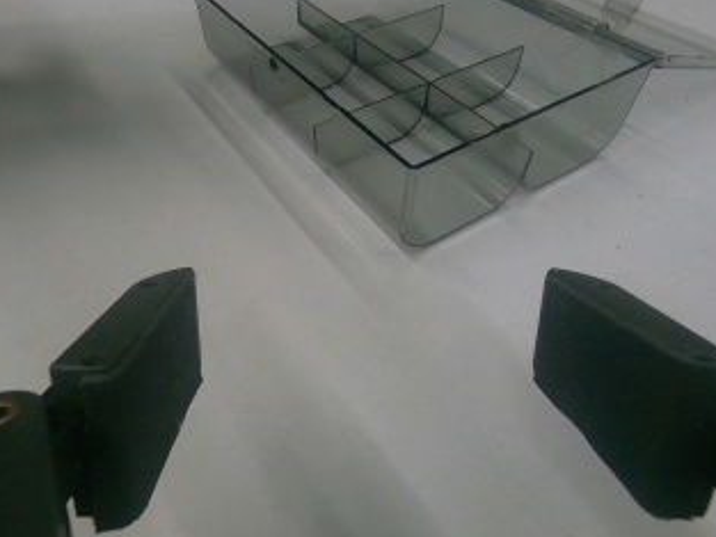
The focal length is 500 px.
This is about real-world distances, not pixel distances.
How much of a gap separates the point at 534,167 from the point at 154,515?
0.595 feet

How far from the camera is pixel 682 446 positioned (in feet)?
0.233

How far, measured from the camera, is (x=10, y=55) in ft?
0.951

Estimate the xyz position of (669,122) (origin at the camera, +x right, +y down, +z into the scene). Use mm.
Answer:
(152, -72, 258)

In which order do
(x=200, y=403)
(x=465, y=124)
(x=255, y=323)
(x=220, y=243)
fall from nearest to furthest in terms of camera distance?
(x=200, y=403), (x=255, y=323), (x=220, y=243), (x=465, y=124)

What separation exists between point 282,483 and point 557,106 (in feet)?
0.509

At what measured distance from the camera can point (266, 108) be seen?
24.8 centimetres

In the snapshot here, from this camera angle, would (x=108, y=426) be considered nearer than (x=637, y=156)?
Yes

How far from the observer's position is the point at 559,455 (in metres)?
0.147

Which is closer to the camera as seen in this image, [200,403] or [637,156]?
[200,403]

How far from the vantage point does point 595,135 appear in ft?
0.721

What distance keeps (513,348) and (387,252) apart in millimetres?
58

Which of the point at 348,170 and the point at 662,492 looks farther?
the point at 348,170

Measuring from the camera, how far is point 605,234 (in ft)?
0.677

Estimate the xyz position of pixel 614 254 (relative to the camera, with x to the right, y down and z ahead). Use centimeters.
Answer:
(9.7, -0.5, 19.9)

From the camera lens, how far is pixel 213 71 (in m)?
0.281

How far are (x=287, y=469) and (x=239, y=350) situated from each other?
0.043m

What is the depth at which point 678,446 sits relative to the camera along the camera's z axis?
2.81 inches

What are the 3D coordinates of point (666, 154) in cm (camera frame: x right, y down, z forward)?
(14.2, -5.3, 24.2)

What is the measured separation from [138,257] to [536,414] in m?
0.152

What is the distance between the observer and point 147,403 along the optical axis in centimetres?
6.7

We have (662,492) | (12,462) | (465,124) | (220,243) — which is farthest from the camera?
(465,124)

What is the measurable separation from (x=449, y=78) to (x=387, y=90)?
0.032 metres
